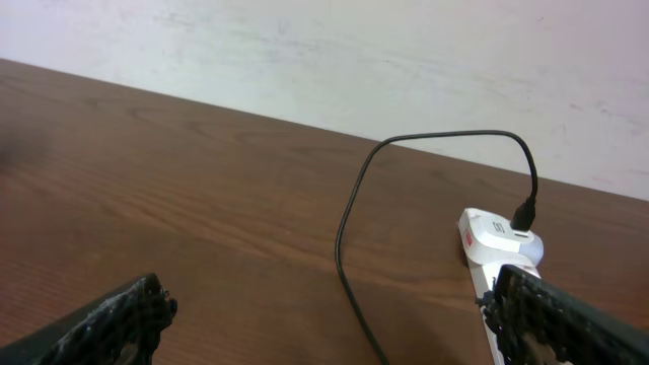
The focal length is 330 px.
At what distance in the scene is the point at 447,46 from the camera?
0.502 m

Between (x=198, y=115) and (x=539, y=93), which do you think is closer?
(x=539, y=93)

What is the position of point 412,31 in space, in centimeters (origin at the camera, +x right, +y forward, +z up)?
(13.9, 50.3, 22.9)

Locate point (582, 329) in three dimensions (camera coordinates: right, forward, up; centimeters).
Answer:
(5.0, 6.3, -2.9)

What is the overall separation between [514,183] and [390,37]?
30.5 cm

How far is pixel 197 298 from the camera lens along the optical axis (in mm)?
274

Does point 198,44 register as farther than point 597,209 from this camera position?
Yes

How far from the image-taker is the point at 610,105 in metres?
0.494

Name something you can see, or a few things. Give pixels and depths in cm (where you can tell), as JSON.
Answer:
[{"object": "cable", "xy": [340, 237]}, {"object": "pale wall", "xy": [354, 51], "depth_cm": 53.5}, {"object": "socket", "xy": [499, 240], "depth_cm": 31.9}]

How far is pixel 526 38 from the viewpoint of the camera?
47.5 centimetres

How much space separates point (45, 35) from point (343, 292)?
768 mm

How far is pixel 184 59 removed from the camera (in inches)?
23.86

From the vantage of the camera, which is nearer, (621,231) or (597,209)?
(621,231)

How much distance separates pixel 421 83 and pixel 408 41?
0.231 ft

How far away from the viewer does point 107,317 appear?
69 millimetres

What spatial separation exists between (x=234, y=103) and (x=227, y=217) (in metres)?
0.328

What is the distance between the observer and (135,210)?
355 mm

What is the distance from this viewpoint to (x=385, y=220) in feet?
1.303
